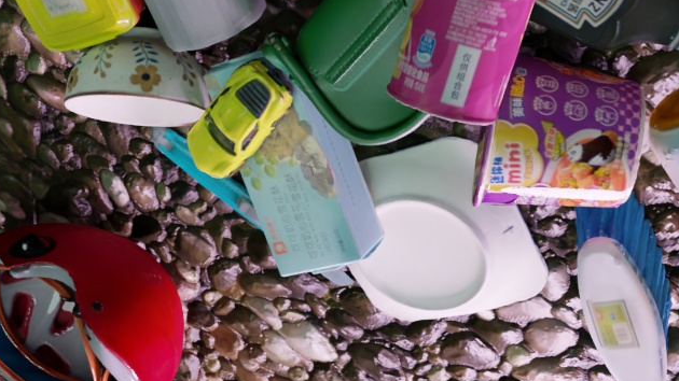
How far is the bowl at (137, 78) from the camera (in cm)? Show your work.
Opposite edges: (65, 90), (208, 90)
Actual span ≈ 11.1 cm
Apparent span = 208 - 65 = 143 px
Focal length ≈ 990 px
Distance from the camera = focal length × actual span / apparent span = 990 × 11.1 / 143 = 76.8 cm
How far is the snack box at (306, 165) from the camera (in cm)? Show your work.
Opposite edges: (253, 56), (327, 272)
Actual span ≈ 17.4 cm
Apparent span = √((327 - 253)² + (272 - 56)²) = 228 px
Distance from the camera = focal length × actual span / apparent span = 990 × 17.4 / 228 = 75.6 cm
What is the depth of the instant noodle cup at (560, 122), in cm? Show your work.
Opposite edges: (479, 142), (647, 142)
Actual span ≈ 11.2 cm
Apparent span = 647 - 479 = 168 px
Distance from the camera = focal length × actual span / apparent span = 990 × 11.2 / 168 = 66.0 cm
